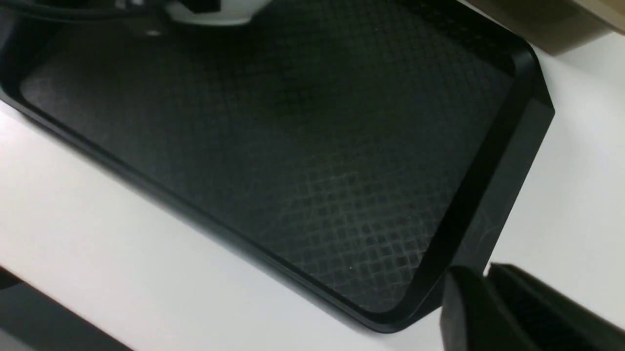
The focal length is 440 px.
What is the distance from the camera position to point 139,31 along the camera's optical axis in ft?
1.265

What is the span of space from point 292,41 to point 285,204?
15.3cm

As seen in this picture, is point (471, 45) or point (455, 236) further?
point (471, 45)

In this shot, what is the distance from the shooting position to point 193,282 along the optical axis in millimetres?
333

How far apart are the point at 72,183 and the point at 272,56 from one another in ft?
0.635

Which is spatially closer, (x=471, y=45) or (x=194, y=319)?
(x=194, y=319)

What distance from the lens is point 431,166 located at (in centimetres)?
38.4

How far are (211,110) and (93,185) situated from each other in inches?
4.26

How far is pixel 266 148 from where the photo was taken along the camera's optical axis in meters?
0.370

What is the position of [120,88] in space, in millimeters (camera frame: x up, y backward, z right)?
(79, -369, -167)

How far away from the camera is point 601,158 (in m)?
0.410

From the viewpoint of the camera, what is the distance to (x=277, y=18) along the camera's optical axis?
0.407m

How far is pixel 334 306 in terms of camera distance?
339 mm

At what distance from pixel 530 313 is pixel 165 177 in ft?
1.026

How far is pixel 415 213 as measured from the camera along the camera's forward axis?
14.56 inches

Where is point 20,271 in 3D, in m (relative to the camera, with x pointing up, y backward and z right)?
(-0.064, -0.323, -0.219)

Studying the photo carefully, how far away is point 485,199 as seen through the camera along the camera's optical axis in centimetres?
34.6

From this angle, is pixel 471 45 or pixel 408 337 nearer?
pixel 408 337

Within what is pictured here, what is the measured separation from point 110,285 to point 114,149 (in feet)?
0.349

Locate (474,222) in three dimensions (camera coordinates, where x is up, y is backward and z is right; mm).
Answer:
(-29, -340, 117)

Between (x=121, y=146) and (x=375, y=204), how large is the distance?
21.0 cm
